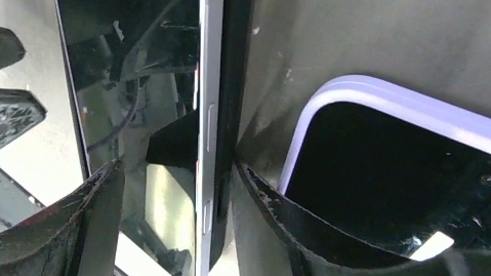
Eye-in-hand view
Ignoring sideways offset, the phone at pixel <154, 26> is ahead of the fingertips along the tool axis by 0.6 in.
